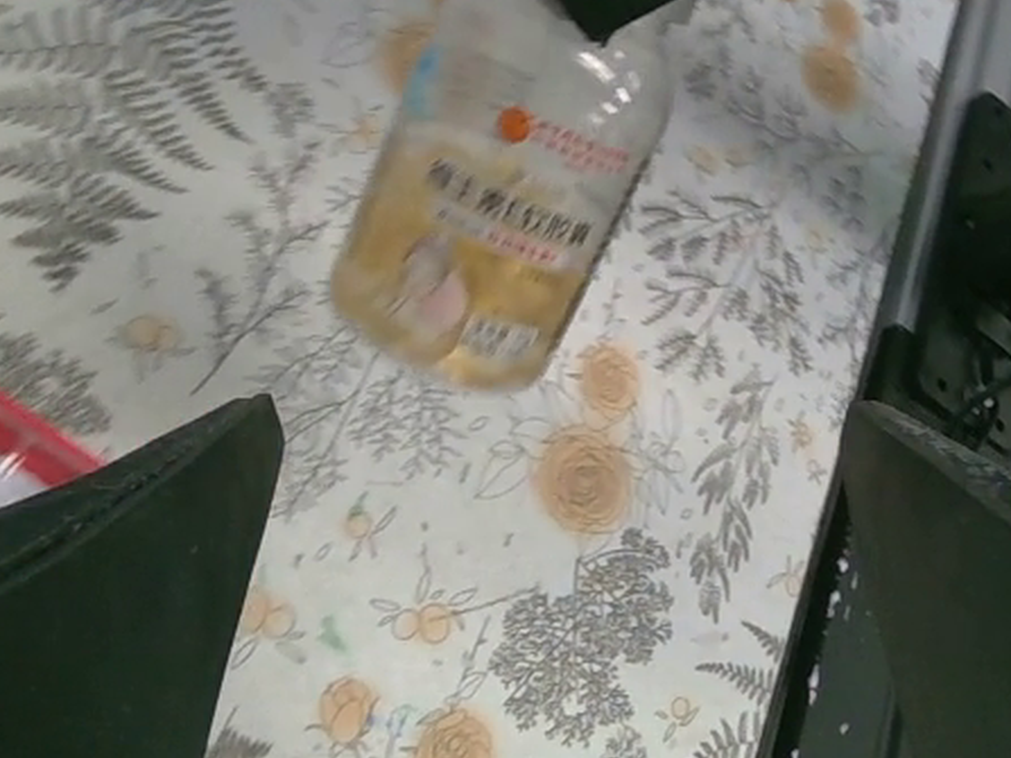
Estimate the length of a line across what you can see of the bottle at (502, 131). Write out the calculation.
Real span ≈ 4.5 cm
Edges: (408, 85), (629, 193)
Apparent span = sqrt((629 - 408)^2 + (193 - 85)^2) = 246 px
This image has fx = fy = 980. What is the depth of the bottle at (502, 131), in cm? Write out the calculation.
Depth = focal length * real span / apparent span = 980 * 4.5 / 246 = 17.9 cm
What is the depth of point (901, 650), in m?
0.121
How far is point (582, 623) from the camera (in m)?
0.353
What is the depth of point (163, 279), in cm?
31.9
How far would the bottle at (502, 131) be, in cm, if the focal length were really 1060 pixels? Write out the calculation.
Depth = focal length * real span / apparent span = 1060 * 4.5 / 246 = 19.4 cm
